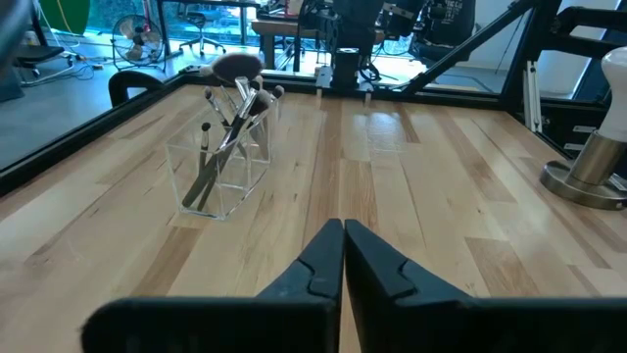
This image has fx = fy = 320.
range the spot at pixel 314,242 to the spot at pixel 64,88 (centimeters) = 407
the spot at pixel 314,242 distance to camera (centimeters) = 8
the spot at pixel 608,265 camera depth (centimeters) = 31
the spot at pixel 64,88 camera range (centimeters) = 314
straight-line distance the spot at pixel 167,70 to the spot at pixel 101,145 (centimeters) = 373
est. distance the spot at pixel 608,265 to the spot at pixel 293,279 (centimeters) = 38
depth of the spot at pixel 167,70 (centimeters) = 368
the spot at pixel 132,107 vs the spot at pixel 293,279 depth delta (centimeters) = 48
